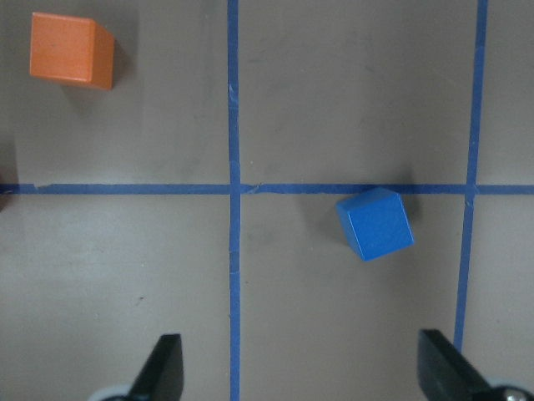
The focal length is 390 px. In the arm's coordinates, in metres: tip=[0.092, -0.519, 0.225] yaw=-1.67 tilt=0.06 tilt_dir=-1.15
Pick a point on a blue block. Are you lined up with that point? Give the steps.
Blue block: at (373, 219)
Going straight down, the gripper lands at: (268, 240)
Error right in the picture ≈ 0.090 m
Error up in the picture ≈ 0.025 m
Picture right, in the arm's axes = (cos(yaw), sin(yaw)) = (cos(-1.67), sin(-1.67)) = (-0.099, -0.995)
Picture up, in the arm's axes = (-sin(yaw), cos(yaw)) = (0.995, -0.099)
Move = error right × picture right + error up × picture up = 0.090 × (-0.099, -0.995) + 0.025 × (0.995, -0.099) = (0.016, -0.092) m
Goal = tip + move = (0.092, -0.519) + (0.016, -0.092) = (0.108, -0.611) m
Length of the move = √(0.016² + (-0.092)²) = 0.093 m
Lined up (within 0.02 m)? 0.093 ≥ 0.02, so no
